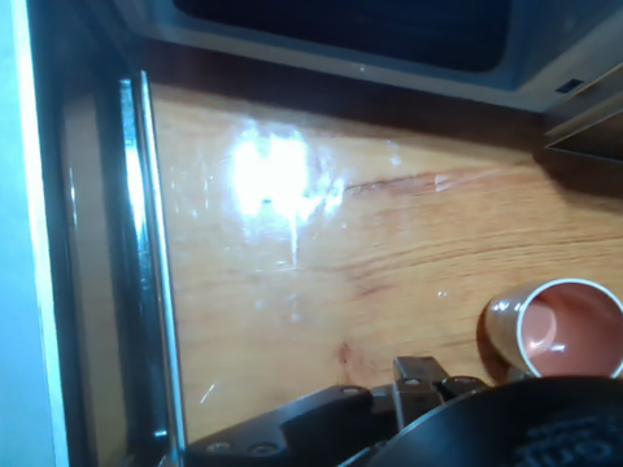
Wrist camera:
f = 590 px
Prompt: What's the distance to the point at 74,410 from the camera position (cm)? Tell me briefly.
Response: About 23.7 centimetres from the camera.

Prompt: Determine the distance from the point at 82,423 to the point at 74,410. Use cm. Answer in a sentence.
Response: It's about 1.1 centimetres.

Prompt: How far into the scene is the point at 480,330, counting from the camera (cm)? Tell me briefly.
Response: About 51.7 centimetres from the camera.

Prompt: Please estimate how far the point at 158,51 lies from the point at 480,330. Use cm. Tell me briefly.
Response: Somewhere around 37.2 centimetres.

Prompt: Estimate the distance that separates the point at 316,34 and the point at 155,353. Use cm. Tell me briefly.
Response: Looks like 27.5 centimetres.

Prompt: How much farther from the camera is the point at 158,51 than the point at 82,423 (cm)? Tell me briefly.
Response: by 26.7 centimetres

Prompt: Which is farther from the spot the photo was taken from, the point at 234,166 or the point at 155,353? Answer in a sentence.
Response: It would be the point at 234,166.

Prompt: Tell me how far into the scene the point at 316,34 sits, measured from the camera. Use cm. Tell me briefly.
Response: Looks like 46.4 centimetres.

